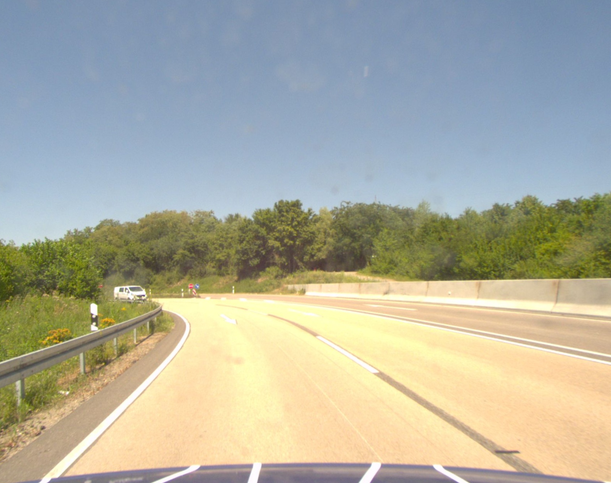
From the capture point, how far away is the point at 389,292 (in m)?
22.8

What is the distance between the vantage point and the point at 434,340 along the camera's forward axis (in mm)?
9051

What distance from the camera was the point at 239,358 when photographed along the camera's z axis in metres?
7.53

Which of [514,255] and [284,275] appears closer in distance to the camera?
[514,255]

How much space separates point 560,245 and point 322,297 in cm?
1986

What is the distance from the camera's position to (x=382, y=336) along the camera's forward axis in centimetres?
981

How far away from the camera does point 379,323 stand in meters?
12.7

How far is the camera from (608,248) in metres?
29.3

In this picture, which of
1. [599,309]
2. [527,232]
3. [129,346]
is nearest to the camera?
[129,346]

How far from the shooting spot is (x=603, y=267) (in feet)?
87.7

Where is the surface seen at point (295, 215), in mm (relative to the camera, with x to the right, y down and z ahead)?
(-1773, -3536, 50295)

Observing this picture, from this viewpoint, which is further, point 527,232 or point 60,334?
point 527,232

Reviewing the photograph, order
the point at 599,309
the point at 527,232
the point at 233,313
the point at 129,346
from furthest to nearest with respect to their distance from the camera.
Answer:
1. the point at 527,232
2. the point at 233,313
3. the point at 599,309
4. the point at 129,346

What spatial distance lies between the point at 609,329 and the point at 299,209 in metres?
45.6

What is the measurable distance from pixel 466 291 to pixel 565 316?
4771mm

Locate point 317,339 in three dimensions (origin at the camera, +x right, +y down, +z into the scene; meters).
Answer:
(0.29, 2.78, 9.80)

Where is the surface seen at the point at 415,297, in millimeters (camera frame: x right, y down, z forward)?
(5945, 3209, 20382)

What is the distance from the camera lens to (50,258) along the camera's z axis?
22.8 metres

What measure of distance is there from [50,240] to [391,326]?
2538cm

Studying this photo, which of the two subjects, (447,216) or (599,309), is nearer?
(599,309)

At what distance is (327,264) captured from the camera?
7240cm

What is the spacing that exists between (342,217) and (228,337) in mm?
61683

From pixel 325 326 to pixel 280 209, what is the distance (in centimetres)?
4268
